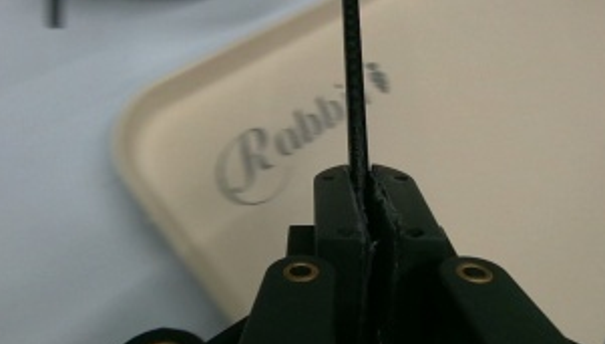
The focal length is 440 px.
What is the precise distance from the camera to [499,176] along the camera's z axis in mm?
199

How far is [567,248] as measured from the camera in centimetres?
18.4

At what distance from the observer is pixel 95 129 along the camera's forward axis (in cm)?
19.2

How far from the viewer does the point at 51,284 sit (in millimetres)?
159

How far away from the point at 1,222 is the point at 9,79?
2.77 inches

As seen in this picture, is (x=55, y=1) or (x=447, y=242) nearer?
(x=447, y=242)

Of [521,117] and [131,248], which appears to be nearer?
[131,248]

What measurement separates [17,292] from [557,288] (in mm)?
207

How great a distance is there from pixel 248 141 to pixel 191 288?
66mm

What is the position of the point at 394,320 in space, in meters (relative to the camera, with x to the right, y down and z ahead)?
(0.017, 0.027, 0.077)

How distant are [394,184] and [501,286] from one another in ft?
0.108

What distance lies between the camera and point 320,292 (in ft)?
0.215

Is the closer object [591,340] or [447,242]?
[447,242]

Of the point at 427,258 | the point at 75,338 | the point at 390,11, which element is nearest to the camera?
the point at 427,258

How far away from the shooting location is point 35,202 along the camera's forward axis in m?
0.173

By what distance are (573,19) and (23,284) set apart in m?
0.319

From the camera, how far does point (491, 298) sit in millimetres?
63

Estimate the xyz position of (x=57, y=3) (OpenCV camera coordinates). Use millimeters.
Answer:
(-123, -85, 225)

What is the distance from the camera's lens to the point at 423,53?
233mm

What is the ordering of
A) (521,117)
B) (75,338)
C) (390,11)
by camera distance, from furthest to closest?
(390,11)
(521,117)
(75,338)

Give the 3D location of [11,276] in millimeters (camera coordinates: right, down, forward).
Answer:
(-104, 37, 160)

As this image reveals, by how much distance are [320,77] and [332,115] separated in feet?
0.077

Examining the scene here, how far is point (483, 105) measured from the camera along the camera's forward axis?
220 millimetres
